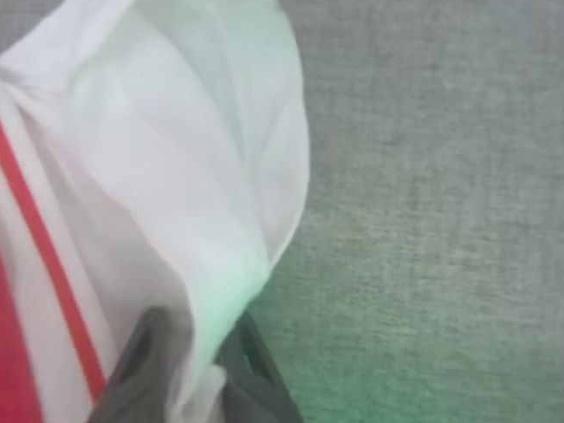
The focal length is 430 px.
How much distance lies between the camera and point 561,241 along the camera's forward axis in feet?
0.41

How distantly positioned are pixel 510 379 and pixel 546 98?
73 millimetres

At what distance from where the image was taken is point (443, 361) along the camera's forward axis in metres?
0.12

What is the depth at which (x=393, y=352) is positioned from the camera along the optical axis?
0.12 m

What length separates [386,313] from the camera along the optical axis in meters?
0.12

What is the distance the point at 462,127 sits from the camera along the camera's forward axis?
0.13 meters

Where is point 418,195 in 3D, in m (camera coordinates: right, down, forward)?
(0.034, -0.004, 0.122)

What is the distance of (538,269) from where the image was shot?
0.12m

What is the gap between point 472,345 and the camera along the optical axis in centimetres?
11.9

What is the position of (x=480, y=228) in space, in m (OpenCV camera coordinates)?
(0.049, 0.005, 0.122)

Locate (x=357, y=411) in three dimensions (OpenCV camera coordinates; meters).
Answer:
(0.019, 0.051, 0.112)

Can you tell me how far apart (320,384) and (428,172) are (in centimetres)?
6.2

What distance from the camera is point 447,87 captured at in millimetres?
126

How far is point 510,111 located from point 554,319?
5.4cm

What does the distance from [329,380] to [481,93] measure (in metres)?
0.09

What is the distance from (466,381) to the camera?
118 millimetres

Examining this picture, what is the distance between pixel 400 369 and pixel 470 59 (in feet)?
0.27
